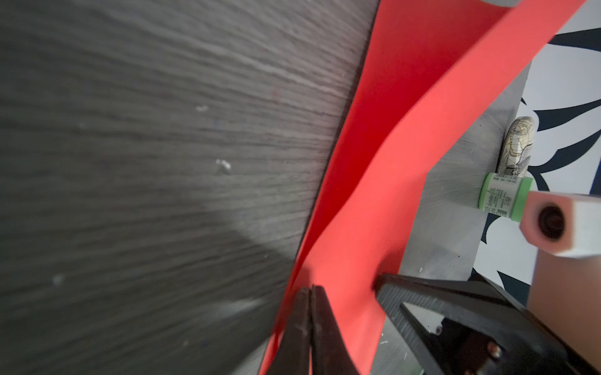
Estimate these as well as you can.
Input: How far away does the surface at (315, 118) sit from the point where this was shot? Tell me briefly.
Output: Roughly 2.7 in from the viewpoint.
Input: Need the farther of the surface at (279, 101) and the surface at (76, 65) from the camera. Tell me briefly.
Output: The surface at (279, 101), I'd say.
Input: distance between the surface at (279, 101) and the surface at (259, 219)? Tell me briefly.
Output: ~1.3 in
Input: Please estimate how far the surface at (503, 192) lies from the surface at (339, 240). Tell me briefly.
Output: Straight line: 15.1 in.
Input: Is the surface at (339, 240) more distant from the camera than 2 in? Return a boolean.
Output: True
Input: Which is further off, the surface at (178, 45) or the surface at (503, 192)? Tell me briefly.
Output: The surface at (503, 192), by depth.
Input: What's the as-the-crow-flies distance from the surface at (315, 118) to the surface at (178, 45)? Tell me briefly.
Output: About 1.6 in.
